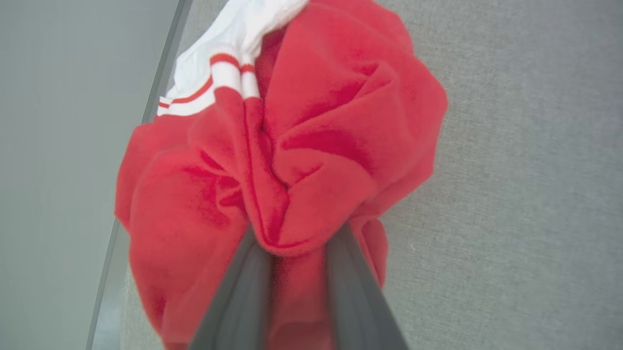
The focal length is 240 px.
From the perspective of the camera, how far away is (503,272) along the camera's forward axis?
0.157 meters

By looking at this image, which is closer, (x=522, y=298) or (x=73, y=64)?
(x=522, y=298)

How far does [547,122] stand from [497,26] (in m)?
0.079

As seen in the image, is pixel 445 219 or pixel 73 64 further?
pixel 73 64

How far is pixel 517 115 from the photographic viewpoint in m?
0.162

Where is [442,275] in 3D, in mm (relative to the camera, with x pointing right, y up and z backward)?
(91, -76, -163)

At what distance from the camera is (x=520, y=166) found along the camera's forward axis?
6.26 inches

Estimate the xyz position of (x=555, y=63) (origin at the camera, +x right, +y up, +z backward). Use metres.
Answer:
(0.176, 0.074, -0.162)

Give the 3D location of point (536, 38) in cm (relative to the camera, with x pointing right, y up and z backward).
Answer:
(16.5, 9.3, -16.5)

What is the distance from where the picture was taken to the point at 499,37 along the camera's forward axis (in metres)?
0.168

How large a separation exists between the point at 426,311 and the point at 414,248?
0.046 m

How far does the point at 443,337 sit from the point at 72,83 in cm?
50.6

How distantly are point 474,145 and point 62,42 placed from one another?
0.480 m

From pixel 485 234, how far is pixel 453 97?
0.097 meters

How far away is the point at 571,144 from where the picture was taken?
15.6 centimetres

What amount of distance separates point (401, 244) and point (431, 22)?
6.54 inches

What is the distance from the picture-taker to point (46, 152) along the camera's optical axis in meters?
0.308

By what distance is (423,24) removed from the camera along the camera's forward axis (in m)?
0.176

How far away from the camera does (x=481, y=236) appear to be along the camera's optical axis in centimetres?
16.0

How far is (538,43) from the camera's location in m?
0.165
